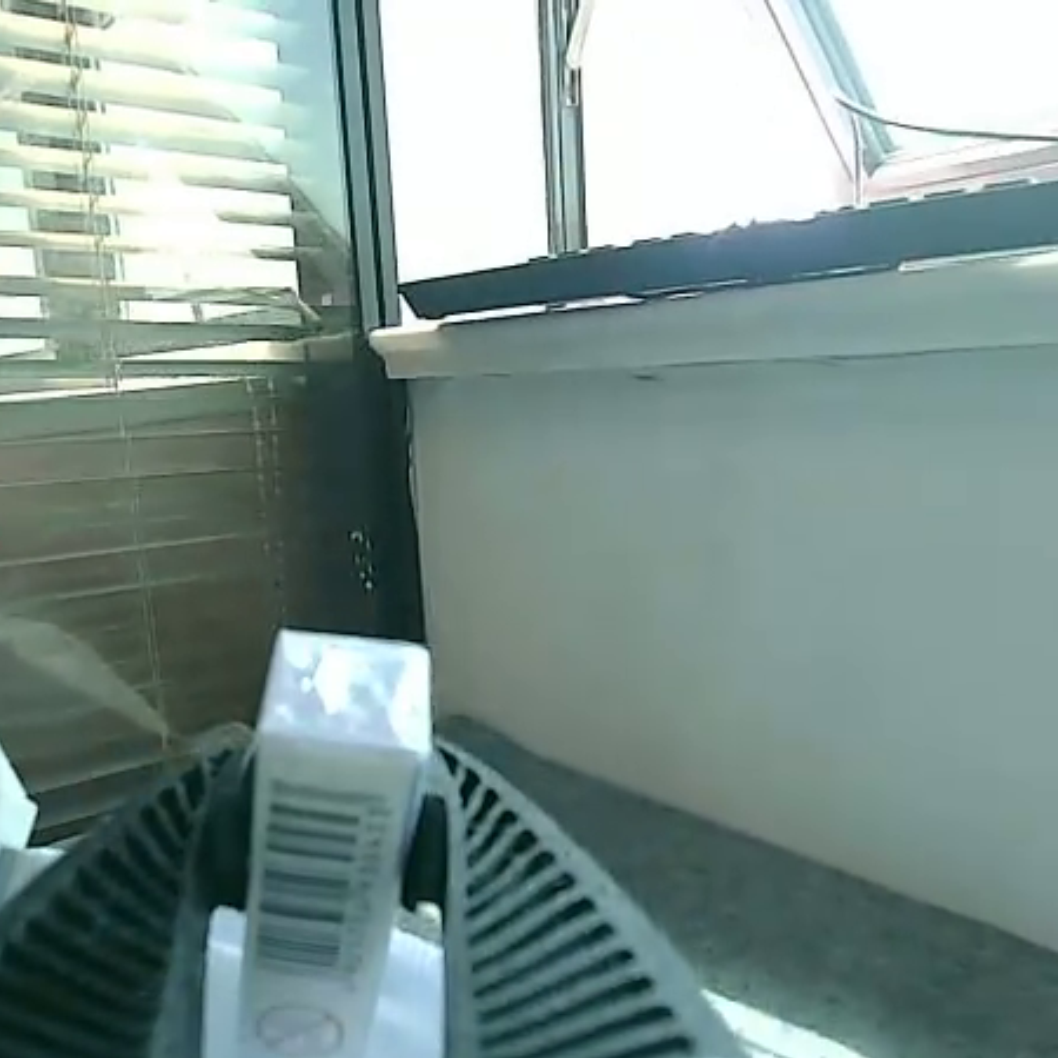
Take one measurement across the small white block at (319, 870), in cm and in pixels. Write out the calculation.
Physical size ≈ 1.6 cm
Endpoints: (249, 863), (401, 880)
Apparent size = √((401 - 249)² + (880 - 863)²) = 153 px
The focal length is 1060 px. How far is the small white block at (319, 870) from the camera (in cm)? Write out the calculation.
Distance = focal length × physical size / apparent size = 1060 × 1.6 / 153 = 11.1 cm
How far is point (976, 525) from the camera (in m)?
0.425
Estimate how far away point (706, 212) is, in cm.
86.6
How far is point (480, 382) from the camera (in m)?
0.668
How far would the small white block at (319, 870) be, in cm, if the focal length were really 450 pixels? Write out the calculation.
Distance = focal length × physical size / apparent size = 450 × 1.6 / 153 = 4.7 cm
